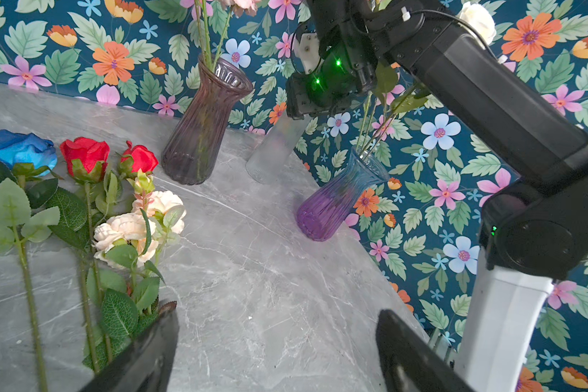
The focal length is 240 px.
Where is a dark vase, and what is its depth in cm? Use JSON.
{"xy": [189, 155], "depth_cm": 44.7}
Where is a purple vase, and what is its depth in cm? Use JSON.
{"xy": [324, 211], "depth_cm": 56.4}
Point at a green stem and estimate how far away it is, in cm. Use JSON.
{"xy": [18, 241], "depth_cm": 26.7}
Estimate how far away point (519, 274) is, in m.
0.247
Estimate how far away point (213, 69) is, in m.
0.401
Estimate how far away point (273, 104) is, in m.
0.811
